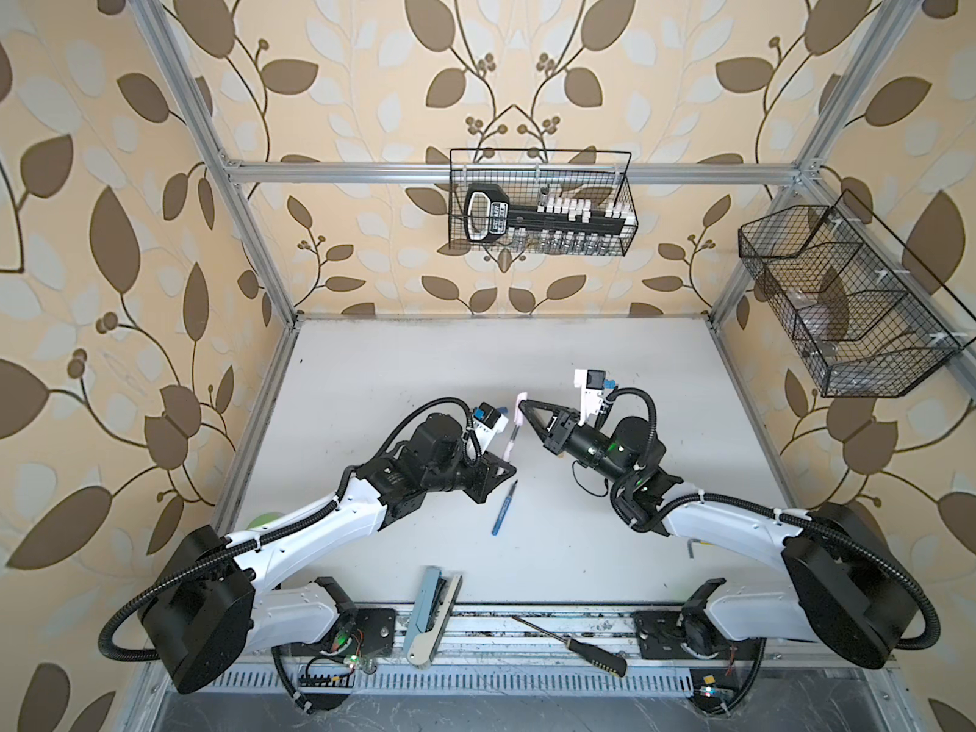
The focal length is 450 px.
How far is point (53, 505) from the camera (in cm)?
58.4
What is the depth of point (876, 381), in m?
0.657
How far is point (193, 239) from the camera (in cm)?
86.5
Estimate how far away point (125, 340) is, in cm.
69.5
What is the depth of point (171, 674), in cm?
41.2
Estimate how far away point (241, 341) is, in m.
1.053
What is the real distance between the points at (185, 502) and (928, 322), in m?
1.259
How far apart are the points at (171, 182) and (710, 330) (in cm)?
127.6
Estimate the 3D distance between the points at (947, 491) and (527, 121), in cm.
90.5
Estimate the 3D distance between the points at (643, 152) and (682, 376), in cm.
52.5
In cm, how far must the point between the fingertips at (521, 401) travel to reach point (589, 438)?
12.9
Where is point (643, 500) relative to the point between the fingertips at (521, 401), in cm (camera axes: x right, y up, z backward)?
15.9, -13.0, 12.5
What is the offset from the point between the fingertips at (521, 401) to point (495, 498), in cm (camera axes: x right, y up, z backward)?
-3.9, -20.8, -14.3
